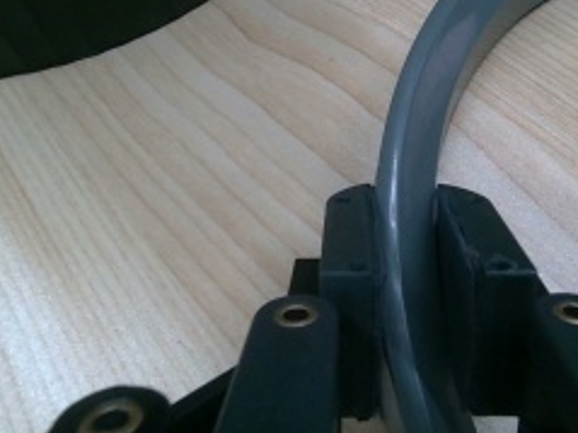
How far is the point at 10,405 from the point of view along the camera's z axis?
10.9 cm

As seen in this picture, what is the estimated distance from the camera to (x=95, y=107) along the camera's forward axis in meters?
0.144

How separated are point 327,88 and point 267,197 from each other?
0.119 ft

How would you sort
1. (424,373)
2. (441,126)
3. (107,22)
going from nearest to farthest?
(424,373) → (441,126) → (107,22)

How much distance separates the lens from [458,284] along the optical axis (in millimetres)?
76

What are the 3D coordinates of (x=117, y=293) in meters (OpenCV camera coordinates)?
(-0.036, 0.016, 0.118)

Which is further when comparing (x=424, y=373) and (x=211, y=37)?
(x=211, y=37)

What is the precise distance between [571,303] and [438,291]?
0.026 meters

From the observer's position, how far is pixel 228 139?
135 mm

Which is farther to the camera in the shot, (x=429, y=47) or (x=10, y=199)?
(x=10, y=199)

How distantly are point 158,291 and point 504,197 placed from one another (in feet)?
0.263

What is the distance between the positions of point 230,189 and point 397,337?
0.199 ft

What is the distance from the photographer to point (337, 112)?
13.5 centimetres

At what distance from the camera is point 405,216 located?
89 mm

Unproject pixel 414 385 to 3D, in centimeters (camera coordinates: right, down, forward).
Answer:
(1.9, 2.5, 7.7)

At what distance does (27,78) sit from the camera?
0.151 meters

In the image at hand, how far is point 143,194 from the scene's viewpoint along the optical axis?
0.129 meters

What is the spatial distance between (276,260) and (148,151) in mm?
45

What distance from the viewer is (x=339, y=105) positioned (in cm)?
13.6

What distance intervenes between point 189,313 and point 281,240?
2.4cm

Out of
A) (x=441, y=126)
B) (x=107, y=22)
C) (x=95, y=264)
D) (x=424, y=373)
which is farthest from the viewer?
(x=107, y=22)

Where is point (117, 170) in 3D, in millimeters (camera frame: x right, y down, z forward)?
(-41, -11, 133)
